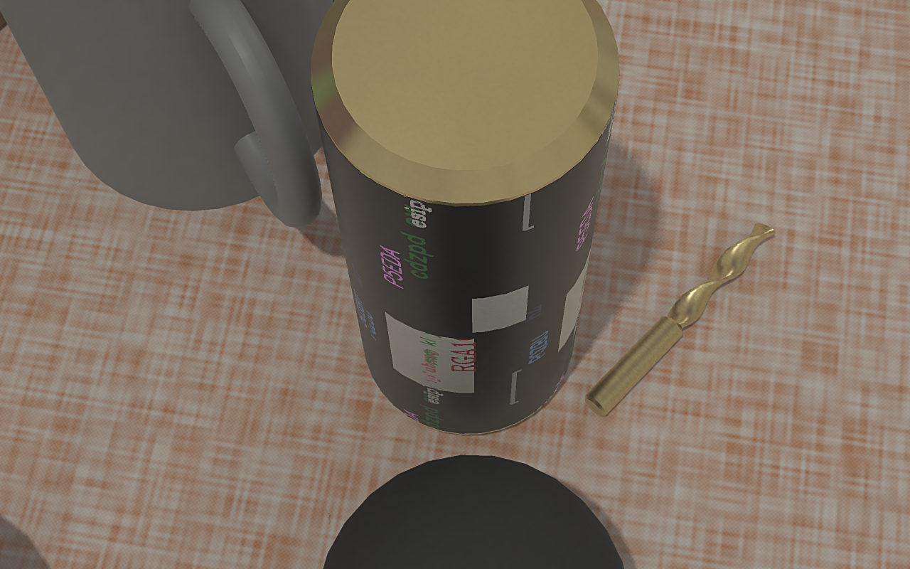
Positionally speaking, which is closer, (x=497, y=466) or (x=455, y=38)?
(x=455, y=38)

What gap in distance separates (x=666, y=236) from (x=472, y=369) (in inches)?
3.57

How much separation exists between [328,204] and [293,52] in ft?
0.172

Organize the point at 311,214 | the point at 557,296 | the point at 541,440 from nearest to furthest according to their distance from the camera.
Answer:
the point at 557,296 < the point at 311,214 < the point at 541,440

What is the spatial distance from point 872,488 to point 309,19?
0.177 m

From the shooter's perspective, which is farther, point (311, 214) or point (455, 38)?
point (311, 214)

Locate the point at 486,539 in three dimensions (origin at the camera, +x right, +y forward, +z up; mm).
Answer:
(6, 278, -49)

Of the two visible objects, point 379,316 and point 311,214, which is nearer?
point 379,316

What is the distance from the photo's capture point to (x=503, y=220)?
0.796 ft

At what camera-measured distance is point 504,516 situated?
0.282 metres

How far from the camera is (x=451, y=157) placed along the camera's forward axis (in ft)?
0.768

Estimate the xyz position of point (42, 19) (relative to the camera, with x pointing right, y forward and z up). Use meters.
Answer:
(-0.088, 0.305, 0.056)

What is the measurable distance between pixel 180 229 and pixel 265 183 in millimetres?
41

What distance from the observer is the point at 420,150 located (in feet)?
0.770

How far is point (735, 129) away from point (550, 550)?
0.154 m

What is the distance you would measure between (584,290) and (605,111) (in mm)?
133

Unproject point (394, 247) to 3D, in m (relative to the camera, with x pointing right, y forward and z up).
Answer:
(-0.011, 0.259, 0.007)

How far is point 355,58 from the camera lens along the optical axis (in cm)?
24.2

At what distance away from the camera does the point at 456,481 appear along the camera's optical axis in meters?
0.290

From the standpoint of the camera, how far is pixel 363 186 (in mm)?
244

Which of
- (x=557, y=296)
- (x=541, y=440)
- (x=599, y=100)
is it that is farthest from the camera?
(x=541, y=440)

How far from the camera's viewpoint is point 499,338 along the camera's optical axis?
294mm

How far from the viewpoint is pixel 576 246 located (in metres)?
0.276
